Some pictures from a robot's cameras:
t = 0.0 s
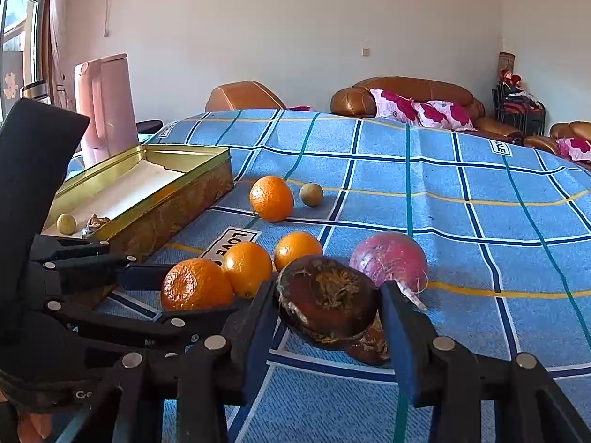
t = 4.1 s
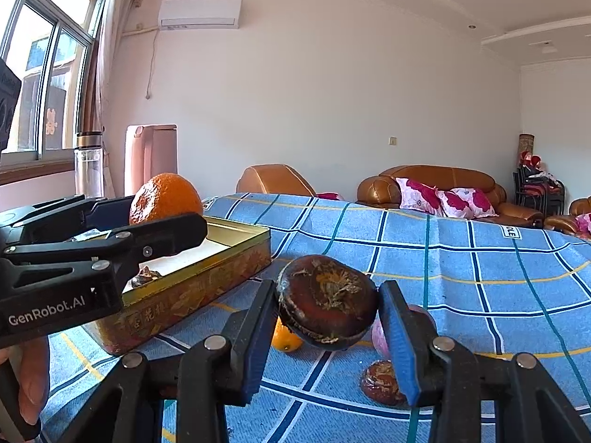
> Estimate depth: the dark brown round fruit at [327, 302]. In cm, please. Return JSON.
{"value_cm": 10.1}
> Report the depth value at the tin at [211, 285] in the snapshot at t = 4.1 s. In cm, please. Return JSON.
{"value_cm": 29.4}
